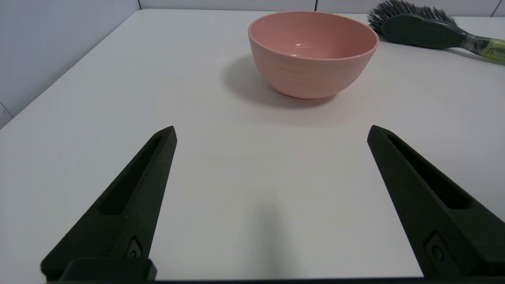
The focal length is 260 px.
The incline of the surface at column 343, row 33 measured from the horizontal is 78 deg.
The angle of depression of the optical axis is 43 deg.
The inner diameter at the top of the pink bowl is 5.5 inches.
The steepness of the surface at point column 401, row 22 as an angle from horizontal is 86 deg.
